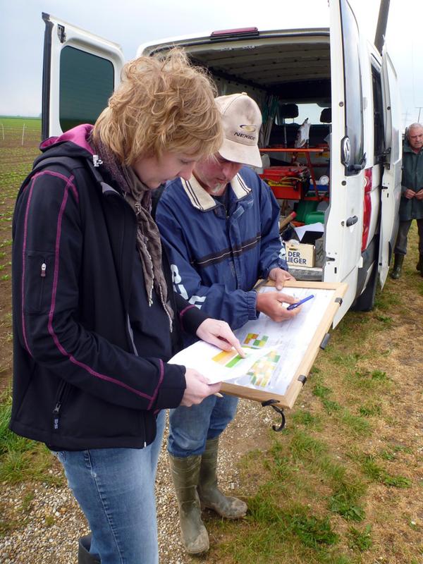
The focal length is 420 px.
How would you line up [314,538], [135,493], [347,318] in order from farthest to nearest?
[347,318] → [314,538] → [135,493]

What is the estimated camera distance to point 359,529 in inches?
80.8

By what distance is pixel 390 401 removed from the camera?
3.05m

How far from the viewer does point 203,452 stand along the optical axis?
6.62 feet

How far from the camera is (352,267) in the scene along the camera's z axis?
315cm

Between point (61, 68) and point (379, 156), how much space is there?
8.59 feet

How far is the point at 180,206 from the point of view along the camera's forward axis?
160cm

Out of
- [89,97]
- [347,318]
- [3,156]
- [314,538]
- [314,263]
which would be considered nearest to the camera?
[314,538]

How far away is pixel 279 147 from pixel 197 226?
4.79 meters

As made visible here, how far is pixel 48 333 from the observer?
35.5 inches

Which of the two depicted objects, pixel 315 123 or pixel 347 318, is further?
pixel 315 123

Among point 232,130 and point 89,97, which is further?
point 89,97

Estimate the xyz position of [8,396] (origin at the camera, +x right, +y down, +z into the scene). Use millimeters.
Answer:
(-1432, 809, 2979)

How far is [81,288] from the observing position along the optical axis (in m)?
0.98

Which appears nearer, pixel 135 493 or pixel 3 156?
pixel 135 493

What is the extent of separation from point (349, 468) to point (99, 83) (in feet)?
9.90

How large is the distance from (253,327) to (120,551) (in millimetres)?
876

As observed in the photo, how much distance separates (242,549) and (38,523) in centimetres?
101

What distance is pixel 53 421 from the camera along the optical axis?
1007mm

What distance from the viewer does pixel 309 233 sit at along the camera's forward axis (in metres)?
4.25

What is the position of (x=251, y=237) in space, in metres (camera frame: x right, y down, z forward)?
(0.17, -0.19, 1.81)

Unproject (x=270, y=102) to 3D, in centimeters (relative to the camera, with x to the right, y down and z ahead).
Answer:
(87, -264, 621)

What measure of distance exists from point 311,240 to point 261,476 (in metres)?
2.50
